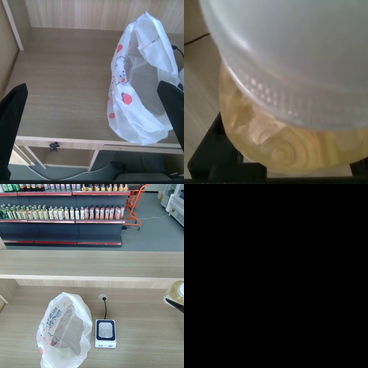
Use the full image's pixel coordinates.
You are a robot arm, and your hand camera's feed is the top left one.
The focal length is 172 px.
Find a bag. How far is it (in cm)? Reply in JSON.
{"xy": [140, 87], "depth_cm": 54.6}
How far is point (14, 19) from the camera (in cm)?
54.2
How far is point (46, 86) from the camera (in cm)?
54.9
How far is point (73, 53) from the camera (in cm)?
63.6
